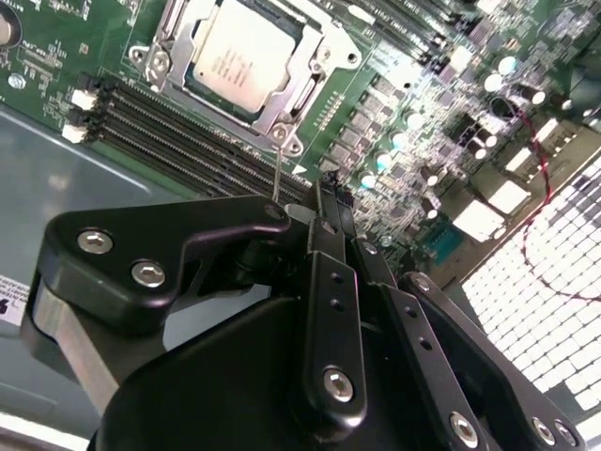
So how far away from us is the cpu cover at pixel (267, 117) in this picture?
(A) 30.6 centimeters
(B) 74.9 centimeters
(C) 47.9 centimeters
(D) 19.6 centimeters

D

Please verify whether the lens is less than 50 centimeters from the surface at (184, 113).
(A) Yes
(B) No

A

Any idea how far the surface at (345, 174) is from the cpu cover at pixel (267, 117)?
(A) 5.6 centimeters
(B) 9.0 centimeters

A

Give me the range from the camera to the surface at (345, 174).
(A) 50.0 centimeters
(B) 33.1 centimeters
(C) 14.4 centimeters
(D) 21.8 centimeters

D

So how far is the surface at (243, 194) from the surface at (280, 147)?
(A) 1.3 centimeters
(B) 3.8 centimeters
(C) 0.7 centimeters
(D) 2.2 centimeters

B

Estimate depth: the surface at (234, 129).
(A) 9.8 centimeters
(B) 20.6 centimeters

B

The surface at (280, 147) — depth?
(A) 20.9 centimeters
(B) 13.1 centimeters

A

